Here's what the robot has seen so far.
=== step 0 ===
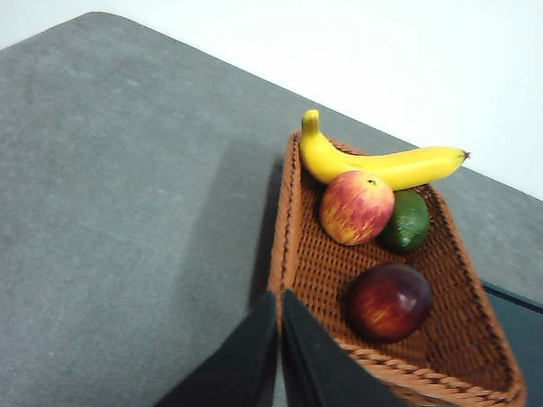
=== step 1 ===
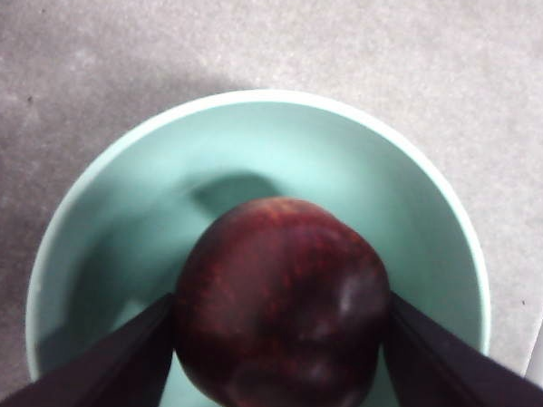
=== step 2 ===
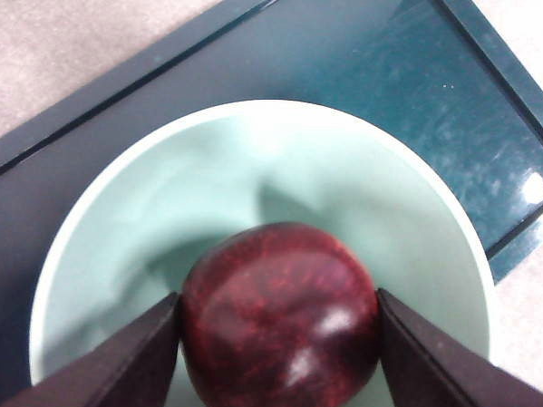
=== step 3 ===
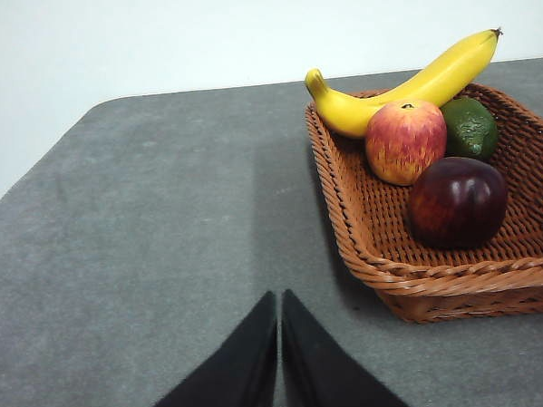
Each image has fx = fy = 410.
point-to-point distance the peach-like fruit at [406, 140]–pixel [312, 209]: 10.1 cm
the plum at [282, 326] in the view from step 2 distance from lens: 9.7 cm
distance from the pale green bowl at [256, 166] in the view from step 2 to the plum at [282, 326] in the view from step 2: 6.2 cm
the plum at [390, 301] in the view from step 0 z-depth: 30.8 cm
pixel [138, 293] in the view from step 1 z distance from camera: 14.8 cm
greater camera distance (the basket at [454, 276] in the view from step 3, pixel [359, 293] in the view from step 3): pixel [359, 293] in the view from step 3
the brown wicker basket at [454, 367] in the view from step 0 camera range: 32.8 cm
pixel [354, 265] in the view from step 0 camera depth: 40.5 cm
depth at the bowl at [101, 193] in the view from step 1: 11.5 cm
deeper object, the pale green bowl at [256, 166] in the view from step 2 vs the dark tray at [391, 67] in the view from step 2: the dark tray
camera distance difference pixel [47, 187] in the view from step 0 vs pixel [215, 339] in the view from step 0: 4.6 cm
